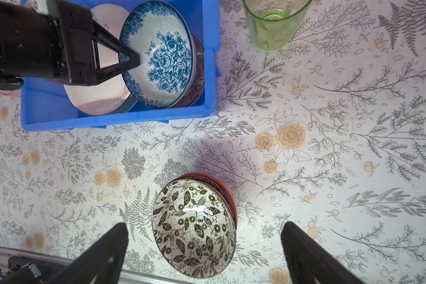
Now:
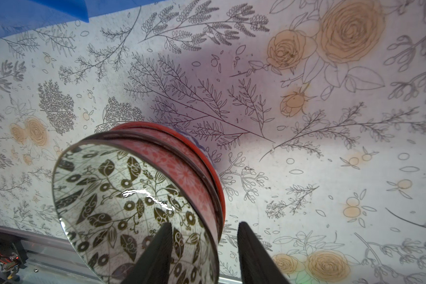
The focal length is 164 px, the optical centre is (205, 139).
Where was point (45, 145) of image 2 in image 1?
[117, 186]
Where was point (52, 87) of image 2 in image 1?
[133, 151]
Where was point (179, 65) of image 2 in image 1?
[211, 144]
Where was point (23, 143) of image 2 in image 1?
[100, 185]
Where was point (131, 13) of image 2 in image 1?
[188, 119]
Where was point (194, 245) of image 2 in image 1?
[220, 243]
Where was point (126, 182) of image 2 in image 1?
[181, 206]
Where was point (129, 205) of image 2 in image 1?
[181, 221]
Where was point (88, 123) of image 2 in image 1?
[151, 173]
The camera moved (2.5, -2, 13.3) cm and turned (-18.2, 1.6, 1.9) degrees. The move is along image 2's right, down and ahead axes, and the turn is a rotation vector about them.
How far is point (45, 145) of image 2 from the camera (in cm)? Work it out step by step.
Same point in image 1: (117, 186)
Lens distortion: small
With the camera's turn undone = (117, 186) rotated by (18.2, -1.6, -1.9) degrees = (115, 136)
Disparity in x = 115 - 45 = 70 px
Pixels from centre = 115 - 205 = -90 px
Depth = (focal length · move right - pixels from centre · move ahead) / disparity = (164 · 2.5 - (-90) · 13.3) / 70 = (410 - (-1197)) / 70 = 1607 / 70 = 23.0 cm
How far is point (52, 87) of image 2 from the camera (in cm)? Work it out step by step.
Same point in image 1: (133, 151)
Lens distortion: small
With the camera's turn undone = (133, 151) rotated by (18.2, -1.6, -1.9) degrees = (125, 100)
Disparity in x = 125 - 52 = 73 px
Pixels from centre = 125 - 205 = -80 px
Depth = (focal length · move right - pixels from centre · move ahead) / disparity = (164 · 2.5 - (-80) · 13.3) / 73 = (410 - (-1064)) / 73 = 1474 / 73 = 20.2 cm
